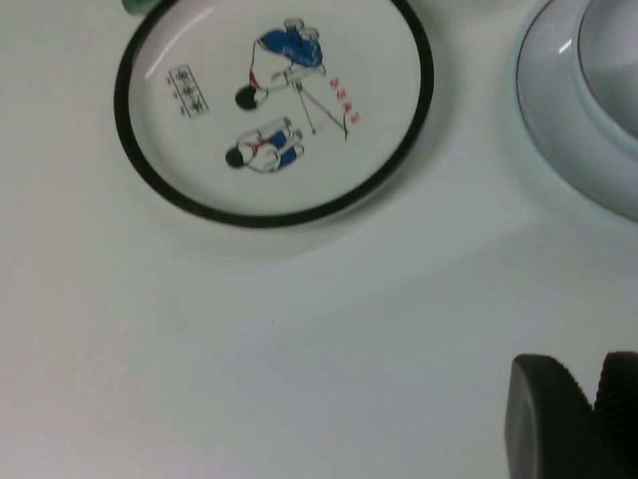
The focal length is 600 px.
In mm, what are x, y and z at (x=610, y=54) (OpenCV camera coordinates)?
(165, -105, 338)

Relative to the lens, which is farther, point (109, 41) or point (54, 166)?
point (109, 41)

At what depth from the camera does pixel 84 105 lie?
0.39 metres

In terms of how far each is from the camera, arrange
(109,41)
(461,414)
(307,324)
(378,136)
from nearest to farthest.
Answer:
1. (461,414)
2. (307,324)
3. (378,136)
4. (109,41)

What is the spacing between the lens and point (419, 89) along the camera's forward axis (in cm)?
34.9

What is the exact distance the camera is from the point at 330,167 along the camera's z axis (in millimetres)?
353

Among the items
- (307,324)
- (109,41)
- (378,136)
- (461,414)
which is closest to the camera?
(461,414)

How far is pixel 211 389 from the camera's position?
318mm

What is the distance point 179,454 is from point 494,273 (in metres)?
0.19

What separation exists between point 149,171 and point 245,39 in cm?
11.3

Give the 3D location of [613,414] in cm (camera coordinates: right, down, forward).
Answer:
(4.9, 2.9, 9.9)

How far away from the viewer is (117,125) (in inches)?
14.04

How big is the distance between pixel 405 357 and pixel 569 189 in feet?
0.42

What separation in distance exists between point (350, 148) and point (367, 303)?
94mm

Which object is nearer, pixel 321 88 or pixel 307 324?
pixel 307 324

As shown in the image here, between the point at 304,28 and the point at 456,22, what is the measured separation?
0.10 metres

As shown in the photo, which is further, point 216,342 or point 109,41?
point 109,41

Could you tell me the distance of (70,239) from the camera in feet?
1.18

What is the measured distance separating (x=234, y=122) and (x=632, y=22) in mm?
235

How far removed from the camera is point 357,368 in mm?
314

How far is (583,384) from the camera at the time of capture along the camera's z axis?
0.11 m

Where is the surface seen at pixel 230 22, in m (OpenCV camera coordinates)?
(-0.057, -0.141, 0.395)

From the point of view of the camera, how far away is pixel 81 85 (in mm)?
401
